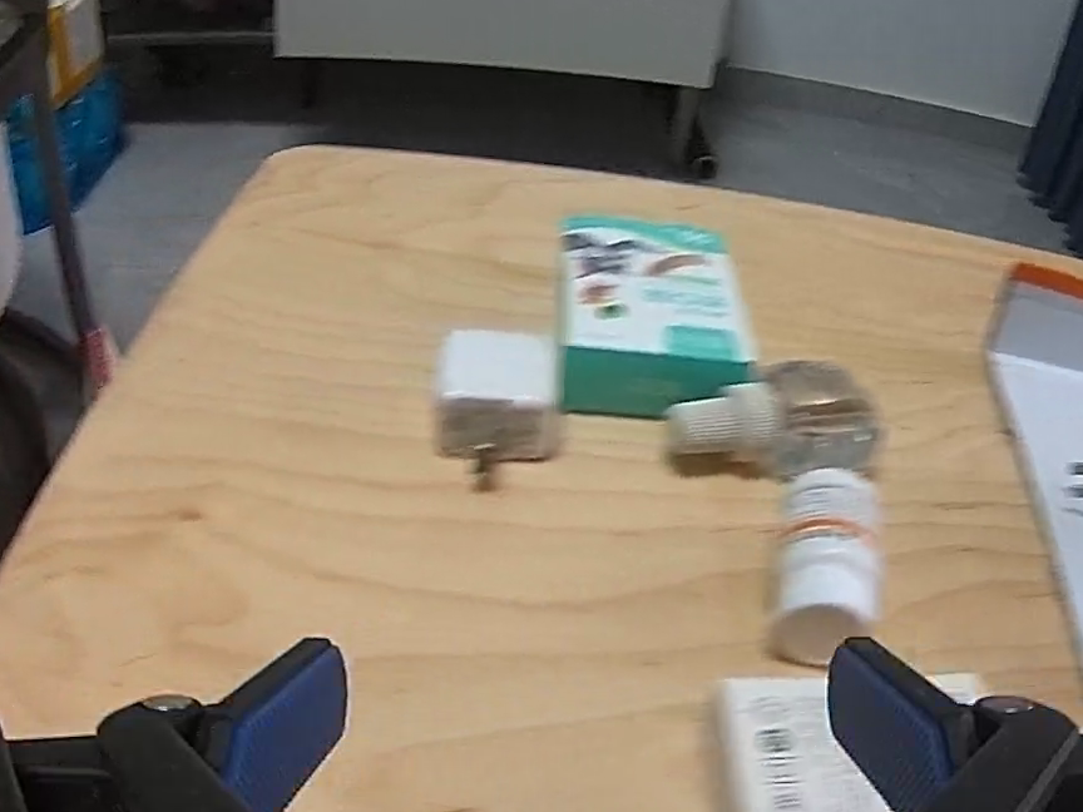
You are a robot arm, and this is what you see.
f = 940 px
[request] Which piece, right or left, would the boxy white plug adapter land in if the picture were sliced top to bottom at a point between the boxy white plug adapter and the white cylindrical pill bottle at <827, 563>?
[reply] left
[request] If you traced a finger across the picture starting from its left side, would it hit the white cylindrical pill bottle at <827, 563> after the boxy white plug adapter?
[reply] yes
